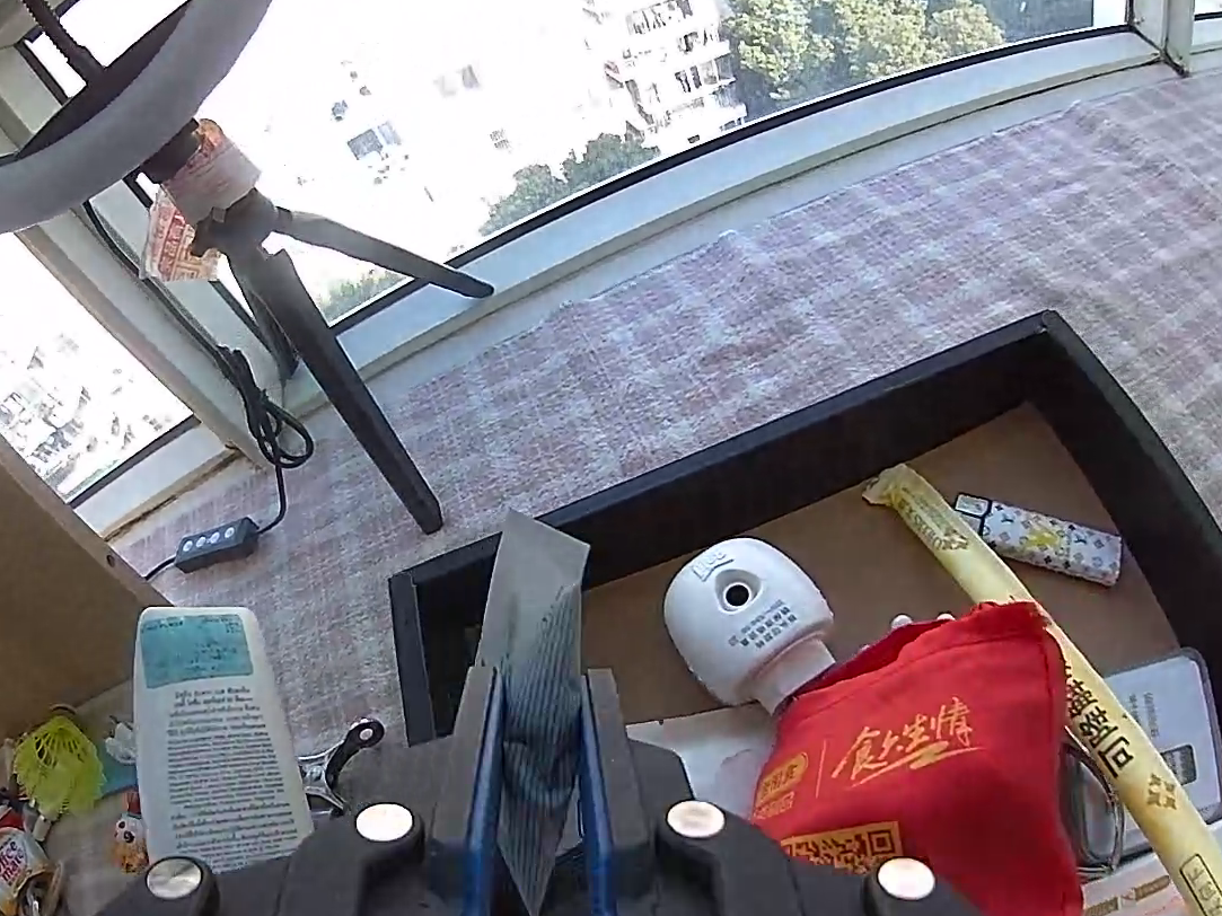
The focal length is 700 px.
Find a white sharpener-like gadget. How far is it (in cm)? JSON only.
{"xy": [747, 631], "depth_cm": 21.7}
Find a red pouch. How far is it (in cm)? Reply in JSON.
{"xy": [911, 772], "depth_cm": 13.5}
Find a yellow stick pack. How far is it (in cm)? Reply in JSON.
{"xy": [1091, 715], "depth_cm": 15.3}
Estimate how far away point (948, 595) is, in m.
0.24
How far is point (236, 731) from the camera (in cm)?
16.2
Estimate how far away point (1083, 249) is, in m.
0.30
